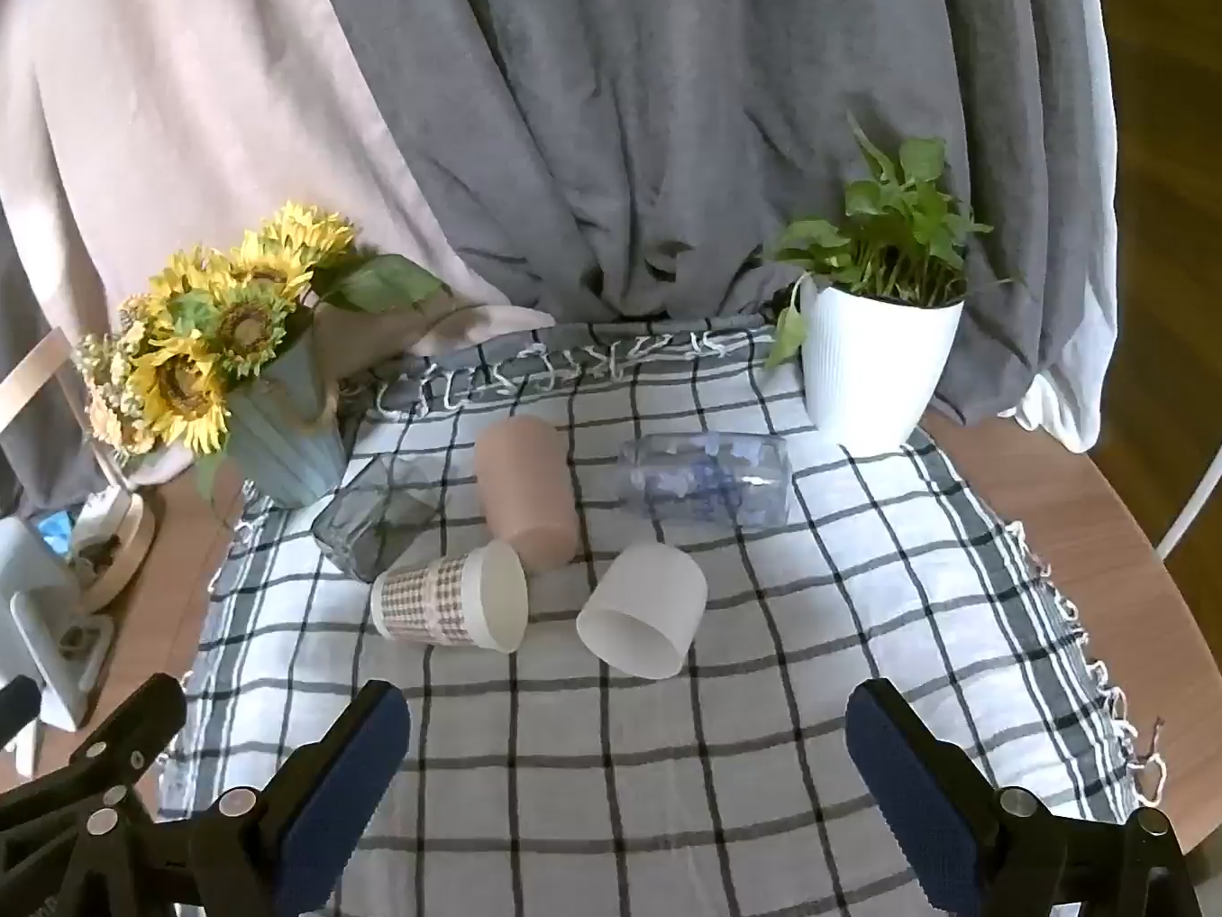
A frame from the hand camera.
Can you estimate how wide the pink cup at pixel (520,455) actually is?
~0.067m

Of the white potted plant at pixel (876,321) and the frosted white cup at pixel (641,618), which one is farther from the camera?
the white potted plant

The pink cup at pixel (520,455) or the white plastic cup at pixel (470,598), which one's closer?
the white plastic cup

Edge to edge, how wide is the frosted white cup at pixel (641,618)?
~0.062m

